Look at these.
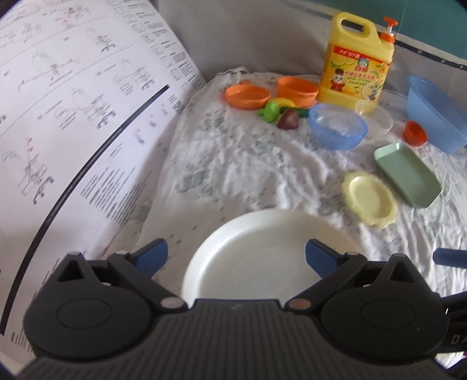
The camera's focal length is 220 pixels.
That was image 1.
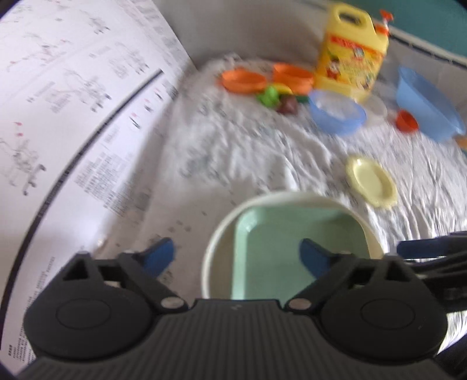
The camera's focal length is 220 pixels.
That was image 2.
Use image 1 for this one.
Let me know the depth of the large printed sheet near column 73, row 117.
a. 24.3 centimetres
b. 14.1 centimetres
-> a. 24.3 centimetres
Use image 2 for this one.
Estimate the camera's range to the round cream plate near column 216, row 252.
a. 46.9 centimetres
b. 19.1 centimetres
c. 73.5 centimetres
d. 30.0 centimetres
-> b. 19.1 centimetres
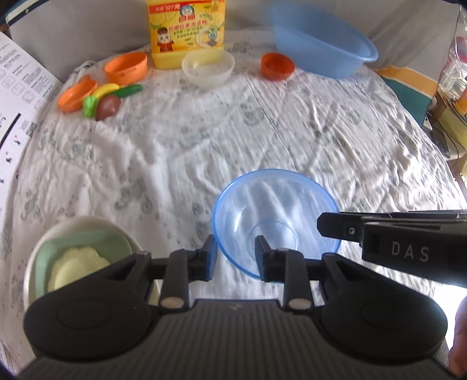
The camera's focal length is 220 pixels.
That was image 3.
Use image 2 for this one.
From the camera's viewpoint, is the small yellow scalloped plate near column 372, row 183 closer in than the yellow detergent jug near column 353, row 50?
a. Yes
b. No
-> a. Yes
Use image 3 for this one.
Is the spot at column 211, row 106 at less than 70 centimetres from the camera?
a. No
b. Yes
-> b. Yes
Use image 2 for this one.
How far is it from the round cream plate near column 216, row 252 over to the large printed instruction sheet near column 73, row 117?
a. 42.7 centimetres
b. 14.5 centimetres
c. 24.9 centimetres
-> c. 24.9 centimetres
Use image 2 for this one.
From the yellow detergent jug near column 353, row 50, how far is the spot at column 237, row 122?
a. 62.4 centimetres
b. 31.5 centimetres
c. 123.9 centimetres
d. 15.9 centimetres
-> b. 31.5 centimetres
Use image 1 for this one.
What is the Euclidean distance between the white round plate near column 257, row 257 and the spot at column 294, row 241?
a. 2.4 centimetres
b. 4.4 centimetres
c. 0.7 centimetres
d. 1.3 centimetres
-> b. 4.4 centimetres
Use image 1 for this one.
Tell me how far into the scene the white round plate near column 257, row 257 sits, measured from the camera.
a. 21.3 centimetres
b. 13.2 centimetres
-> a. 21.3 centimetres
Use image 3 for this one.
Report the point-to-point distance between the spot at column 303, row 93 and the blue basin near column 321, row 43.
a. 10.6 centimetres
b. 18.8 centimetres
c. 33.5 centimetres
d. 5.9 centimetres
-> a. 10.6 centimetres
